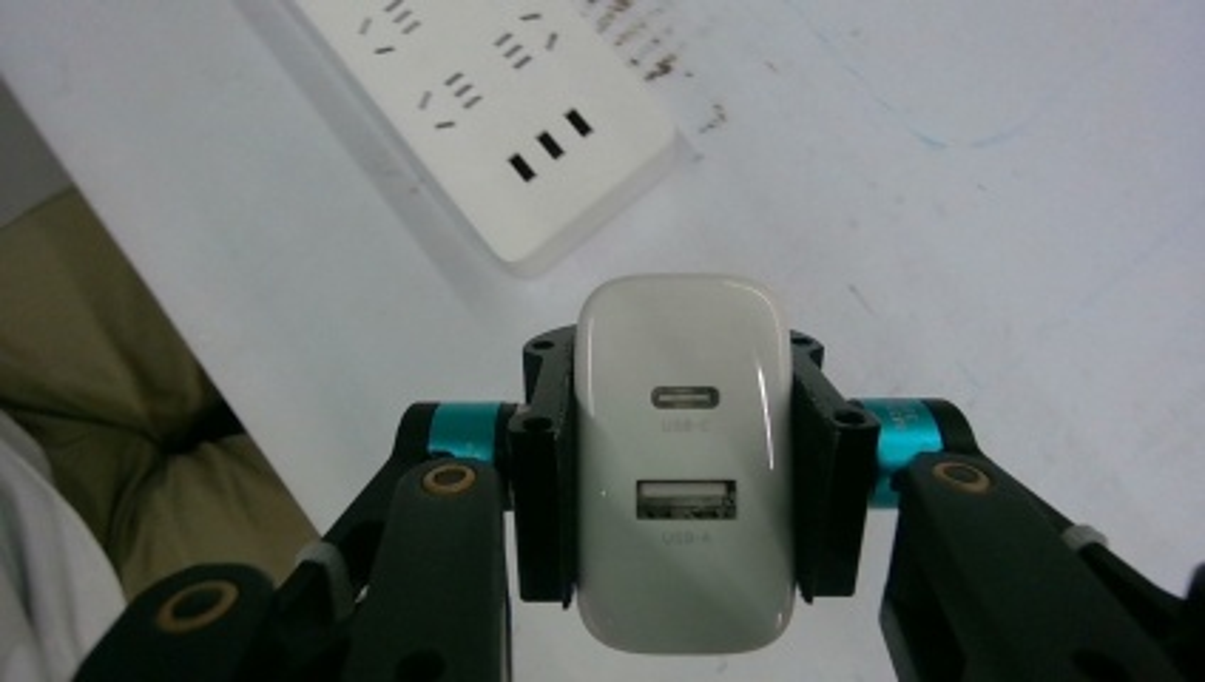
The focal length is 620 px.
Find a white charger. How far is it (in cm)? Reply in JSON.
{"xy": [683, 333], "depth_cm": 9.0}
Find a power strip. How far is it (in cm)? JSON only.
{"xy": [538, 134], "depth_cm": 23.8}
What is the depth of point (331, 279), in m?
0.268
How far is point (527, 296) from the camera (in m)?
0.261
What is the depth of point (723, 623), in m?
0.088
